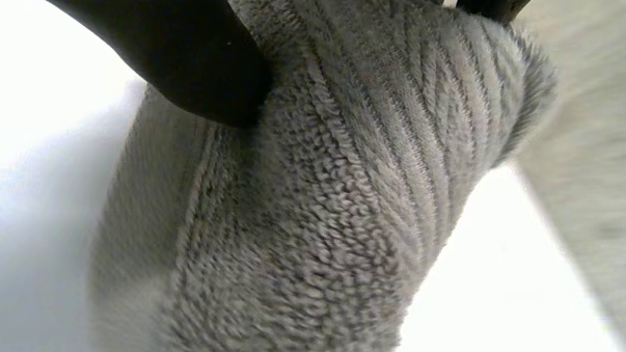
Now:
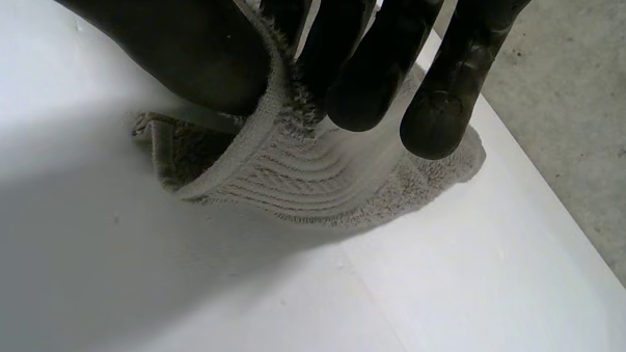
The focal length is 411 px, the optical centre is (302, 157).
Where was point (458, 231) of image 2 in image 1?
out of view
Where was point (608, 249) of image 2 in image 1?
out of view
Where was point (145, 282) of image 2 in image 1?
out of view
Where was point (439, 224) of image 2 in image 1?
out of view
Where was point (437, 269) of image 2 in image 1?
out of view
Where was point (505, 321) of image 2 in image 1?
out of view
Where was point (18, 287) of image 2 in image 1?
out of view
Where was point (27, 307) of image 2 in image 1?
out of view
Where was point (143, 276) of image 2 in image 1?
out of view
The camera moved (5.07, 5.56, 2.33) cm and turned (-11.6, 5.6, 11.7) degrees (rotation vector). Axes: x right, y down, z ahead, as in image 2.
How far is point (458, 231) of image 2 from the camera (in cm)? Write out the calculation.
Match in image 1: out of view, so can't triangulate
Estimated depth: about 30.9 cm
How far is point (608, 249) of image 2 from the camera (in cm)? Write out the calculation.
Match in image 1: out of view, so can't triangulate
Estimated depth: about 60.2 cm
